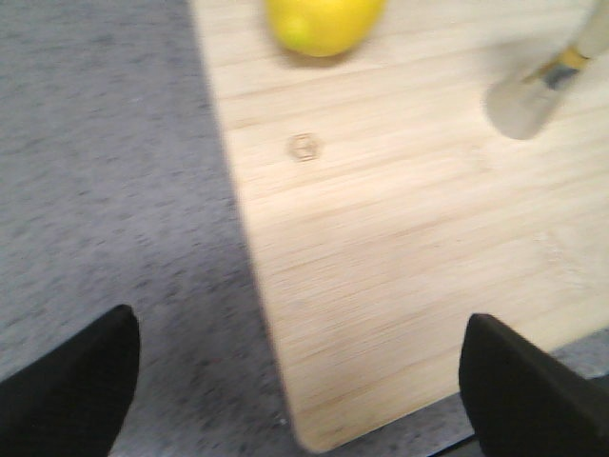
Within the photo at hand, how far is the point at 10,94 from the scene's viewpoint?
0.831 feet

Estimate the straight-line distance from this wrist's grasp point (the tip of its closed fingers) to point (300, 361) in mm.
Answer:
104

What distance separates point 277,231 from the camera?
0.233 m

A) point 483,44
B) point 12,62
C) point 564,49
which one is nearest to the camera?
point 564,49

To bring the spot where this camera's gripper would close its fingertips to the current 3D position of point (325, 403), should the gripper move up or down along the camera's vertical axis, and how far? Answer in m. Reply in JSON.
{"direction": "down", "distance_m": 0.053}

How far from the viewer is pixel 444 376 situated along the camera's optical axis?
0.223m

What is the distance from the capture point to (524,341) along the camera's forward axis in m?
0.101

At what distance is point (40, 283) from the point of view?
0.223 metres

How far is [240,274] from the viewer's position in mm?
240

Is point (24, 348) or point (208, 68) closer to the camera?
point (24, 348)

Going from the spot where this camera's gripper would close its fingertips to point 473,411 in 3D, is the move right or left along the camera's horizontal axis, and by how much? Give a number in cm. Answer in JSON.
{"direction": "right", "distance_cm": 4.0}

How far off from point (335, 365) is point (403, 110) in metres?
0.147

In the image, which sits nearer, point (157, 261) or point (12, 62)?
point (157, 261)

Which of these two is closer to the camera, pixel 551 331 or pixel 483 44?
pixel 551 331

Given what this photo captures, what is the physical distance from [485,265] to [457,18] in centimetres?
16.3

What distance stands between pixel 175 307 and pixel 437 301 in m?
0.129

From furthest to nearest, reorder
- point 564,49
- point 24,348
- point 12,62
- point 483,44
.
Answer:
point 483,44, point 12,62, point 564,49, point 24,348

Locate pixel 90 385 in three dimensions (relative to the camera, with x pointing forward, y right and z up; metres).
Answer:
(0.090, -0.041, -0.033)

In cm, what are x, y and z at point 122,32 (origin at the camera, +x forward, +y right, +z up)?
(27.8, -10.7, 10.4)

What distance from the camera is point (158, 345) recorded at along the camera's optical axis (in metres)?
0.222

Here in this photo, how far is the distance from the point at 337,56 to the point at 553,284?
17.3 cm

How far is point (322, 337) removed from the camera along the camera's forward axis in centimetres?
21.9

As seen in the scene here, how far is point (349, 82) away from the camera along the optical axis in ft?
0.891

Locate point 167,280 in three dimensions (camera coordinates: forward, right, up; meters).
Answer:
(0.233, -0.068, -0.035)

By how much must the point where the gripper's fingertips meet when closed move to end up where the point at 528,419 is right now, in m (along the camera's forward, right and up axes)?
(-0.028, 0.042, -0.006)

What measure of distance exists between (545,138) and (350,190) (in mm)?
129

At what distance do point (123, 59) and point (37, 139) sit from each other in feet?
0.215
